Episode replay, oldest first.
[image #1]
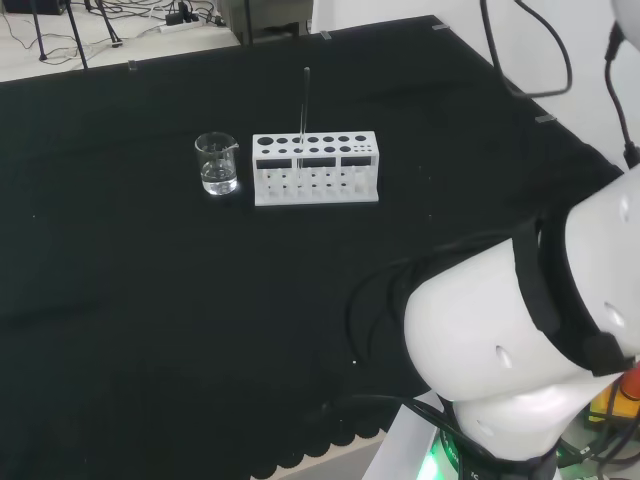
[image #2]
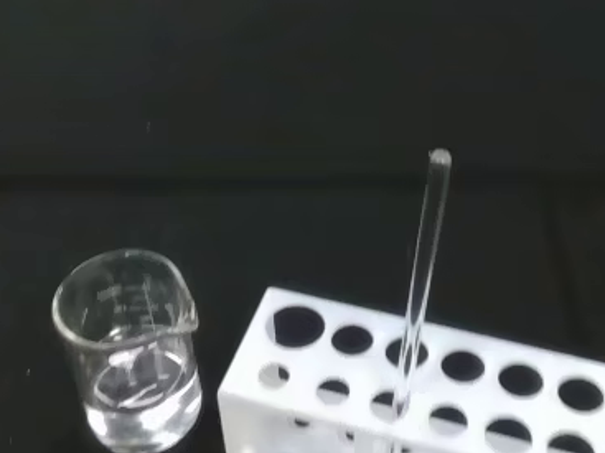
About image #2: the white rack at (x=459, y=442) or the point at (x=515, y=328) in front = The white rack at (x=459, y=442).
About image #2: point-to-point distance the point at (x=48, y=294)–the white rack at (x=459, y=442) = 12.3 inches.
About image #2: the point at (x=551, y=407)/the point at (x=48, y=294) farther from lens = The point at (x=48, y=294).
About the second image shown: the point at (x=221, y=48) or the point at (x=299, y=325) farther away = The point at (x=221, y=48).
